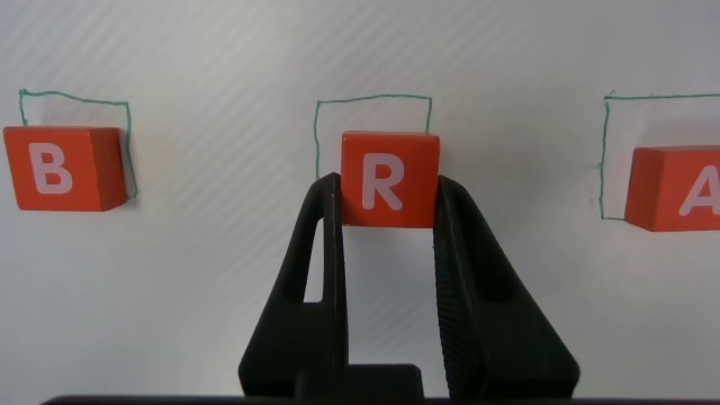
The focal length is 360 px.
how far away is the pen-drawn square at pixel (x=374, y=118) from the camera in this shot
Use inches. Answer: Looks like 5.3 inches.
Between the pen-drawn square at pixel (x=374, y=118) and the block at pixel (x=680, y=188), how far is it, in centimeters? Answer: That's roughly 10.9 centimeters.
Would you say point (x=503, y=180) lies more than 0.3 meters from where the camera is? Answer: no
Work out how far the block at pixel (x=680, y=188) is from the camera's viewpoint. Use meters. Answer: It's about 0.125 meters away.
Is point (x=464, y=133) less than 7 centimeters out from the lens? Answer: no
